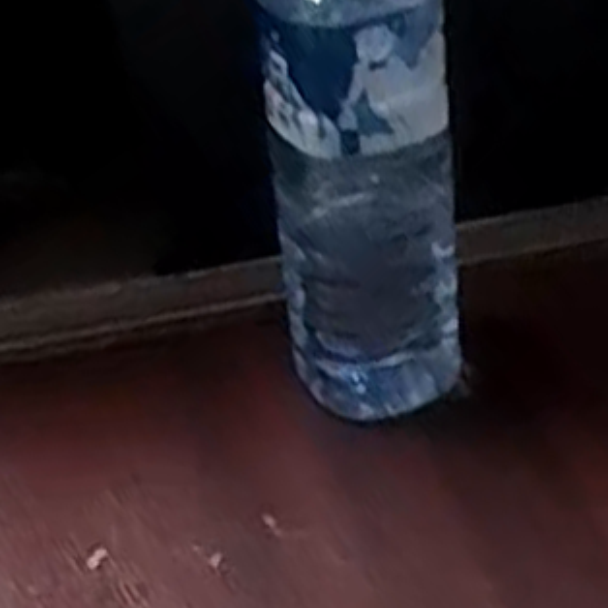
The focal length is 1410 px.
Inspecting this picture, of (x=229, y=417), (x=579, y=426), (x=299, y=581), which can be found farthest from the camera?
(x=229, y=417)

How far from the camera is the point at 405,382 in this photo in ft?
1.866

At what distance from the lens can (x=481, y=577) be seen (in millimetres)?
495

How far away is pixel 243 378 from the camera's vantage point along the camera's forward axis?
603 mm

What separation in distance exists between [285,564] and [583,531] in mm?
108

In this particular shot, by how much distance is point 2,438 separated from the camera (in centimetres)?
63.3

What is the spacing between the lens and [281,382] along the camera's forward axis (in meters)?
0.591

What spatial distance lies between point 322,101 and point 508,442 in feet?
0.507

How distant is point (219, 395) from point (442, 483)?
0.116 metres

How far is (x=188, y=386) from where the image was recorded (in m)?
0.622

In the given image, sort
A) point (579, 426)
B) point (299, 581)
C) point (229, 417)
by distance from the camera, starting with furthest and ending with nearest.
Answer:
1. point (229, 417)
2. point (579, 426)
3. point (299, 581)

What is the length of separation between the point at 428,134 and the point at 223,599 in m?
0.179

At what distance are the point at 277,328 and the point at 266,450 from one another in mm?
57

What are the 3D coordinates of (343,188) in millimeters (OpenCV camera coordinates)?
(15, -44, 542)

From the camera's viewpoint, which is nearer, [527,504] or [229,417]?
[527,504]

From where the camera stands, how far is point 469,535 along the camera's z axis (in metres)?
0.515

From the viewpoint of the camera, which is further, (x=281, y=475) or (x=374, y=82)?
(x=281, y=475)

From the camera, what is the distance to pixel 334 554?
0.501 metres

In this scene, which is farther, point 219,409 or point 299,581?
point 219,409

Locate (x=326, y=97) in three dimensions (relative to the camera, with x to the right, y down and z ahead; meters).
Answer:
(0.008, -0.072, 0.492)

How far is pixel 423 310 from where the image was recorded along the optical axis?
56.0 centimetres

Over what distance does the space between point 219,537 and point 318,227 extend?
0.127 m

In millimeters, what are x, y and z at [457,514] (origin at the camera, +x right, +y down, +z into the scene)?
(58, 79, 524)
